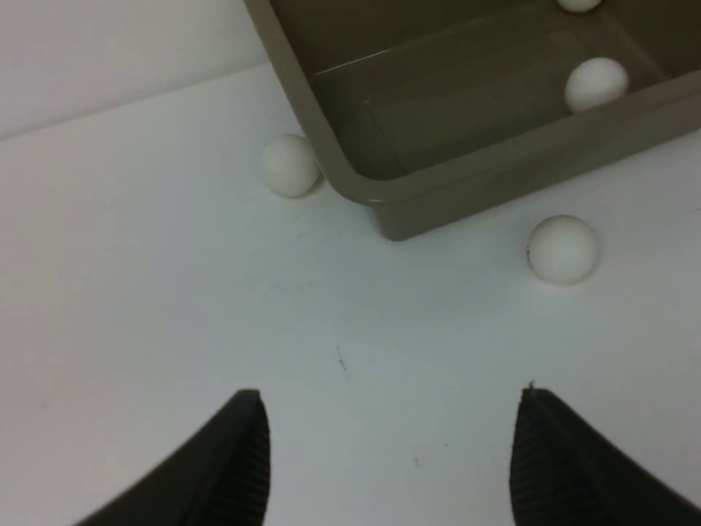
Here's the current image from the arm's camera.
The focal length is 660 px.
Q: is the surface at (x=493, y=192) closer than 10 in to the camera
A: No
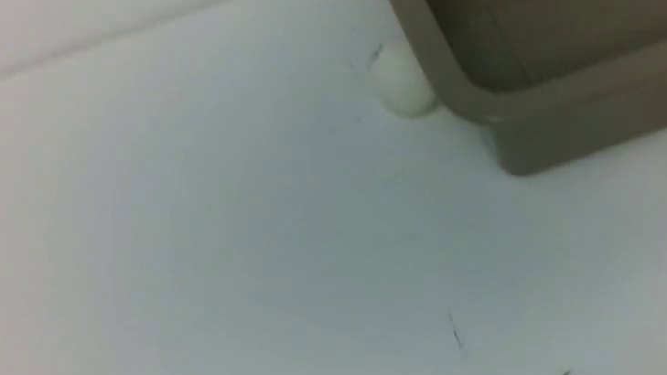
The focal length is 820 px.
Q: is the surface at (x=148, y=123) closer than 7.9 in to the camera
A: No
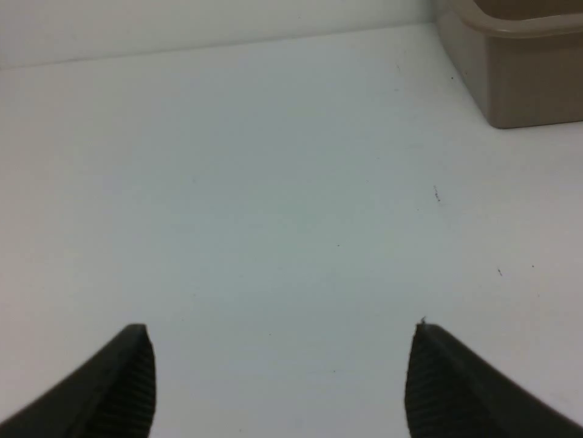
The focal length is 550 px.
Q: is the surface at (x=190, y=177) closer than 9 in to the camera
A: No
